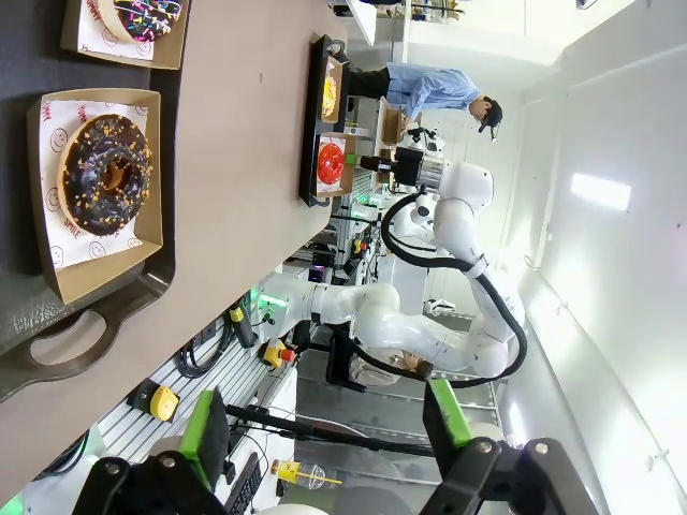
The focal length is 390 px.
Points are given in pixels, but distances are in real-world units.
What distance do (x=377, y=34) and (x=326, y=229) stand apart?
8.698 feet

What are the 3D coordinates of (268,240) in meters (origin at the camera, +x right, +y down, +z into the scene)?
(-0.129, -0.046, 0.732)

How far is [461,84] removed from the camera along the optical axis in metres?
2.21

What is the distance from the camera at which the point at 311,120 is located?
0.79 metres

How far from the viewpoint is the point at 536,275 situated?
389.1 cm

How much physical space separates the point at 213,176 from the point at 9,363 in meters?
0.35

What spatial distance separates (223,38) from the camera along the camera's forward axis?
1.412 ft

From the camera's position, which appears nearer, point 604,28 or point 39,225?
point 39,225

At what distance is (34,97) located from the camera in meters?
0.20

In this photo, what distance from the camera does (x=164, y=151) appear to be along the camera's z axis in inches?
13.49

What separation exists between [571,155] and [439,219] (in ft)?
10.73

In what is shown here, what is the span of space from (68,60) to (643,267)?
2.76 meters

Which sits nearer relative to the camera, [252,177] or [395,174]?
[252,177]

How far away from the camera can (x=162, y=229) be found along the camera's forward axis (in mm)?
343

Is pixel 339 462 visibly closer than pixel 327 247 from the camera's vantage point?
No

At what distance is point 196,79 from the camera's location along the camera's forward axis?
1.314 feet

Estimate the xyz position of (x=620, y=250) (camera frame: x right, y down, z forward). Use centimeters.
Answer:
(201.0, -10.3, 223.6)

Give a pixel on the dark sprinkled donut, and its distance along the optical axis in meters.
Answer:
(148, 17), 0.235 meters
